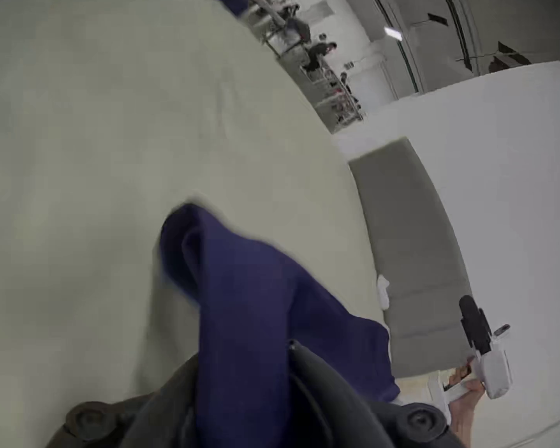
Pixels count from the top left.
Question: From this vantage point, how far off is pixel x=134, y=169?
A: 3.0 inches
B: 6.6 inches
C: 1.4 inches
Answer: B

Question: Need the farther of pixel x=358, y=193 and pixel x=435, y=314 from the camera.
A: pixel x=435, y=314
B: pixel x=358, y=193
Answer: B

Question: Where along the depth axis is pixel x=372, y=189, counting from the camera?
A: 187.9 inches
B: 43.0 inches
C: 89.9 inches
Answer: B

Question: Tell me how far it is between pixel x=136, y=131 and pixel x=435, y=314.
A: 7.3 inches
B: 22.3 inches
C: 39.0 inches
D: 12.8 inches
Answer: C

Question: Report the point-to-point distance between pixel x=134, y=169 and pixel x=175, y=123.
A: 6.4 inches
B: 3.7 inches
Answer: B

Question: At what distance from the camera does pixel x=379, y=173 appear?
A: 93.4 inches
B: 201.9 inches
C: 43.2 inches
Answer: C

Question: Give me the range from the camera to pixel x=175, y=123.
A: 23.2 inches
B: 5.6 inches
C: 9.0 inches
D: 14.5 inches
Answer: C

